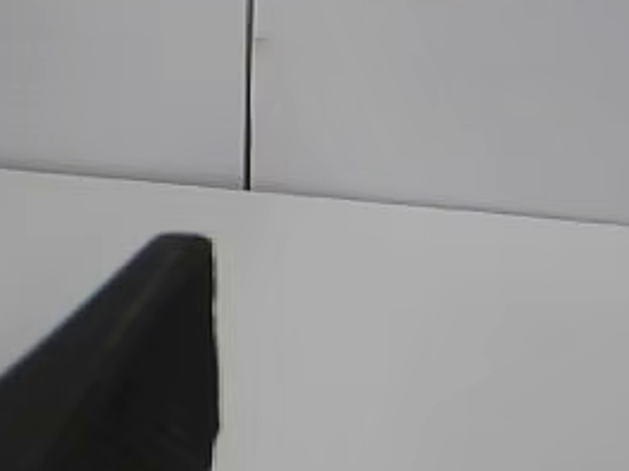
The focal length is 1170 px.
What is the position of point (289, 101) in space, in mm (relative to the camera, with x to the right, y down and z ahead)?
(-13, -68, 601)

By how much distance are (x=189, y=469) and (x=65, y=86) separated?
0.52 m

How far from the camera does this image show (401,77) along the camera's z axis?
0.58m

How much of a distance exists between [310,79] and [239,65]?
0.04m

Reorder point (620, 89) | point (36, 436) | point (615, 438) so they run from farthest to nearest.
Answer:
1. point (620, 89)
2. point (615, 438)
3. point (36, 436)

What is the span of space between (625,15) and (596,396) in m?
0.18

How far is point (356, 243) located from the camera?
2.001 ft

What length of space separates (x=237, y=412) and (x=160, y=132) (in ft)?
0.56

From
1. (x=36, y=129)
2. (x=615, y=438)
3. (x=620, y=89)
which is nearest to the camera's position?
(x=615, y=438)

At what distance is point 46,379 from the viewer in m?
0.10

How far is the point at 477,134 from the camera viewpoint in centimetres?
60.0

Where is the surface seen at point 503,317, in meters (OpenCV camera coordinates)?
(0.091, 0.040, 0.569)

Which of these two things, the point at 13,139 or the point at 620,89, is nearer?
the point at 620,89

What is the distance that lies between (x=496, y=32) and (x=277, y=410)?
204mm

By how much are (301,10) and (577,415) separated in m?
0.23

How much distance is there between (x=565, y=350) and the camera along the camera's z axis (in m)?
0.55

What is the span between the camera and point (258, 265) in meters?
0.60

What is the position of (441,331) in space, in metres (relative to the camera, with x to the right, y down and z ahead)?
(0.060, 0.046, 0.561)

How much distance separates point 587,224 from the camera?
0.63 meters

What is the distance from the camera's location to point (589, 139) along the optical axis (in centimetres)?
59.3

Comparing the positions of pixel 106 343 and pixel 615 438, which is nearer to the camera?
pixel 106 343

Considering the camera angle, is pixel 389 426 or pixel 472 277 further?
pixel 472 277

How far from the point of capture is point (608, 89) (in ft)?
1.88
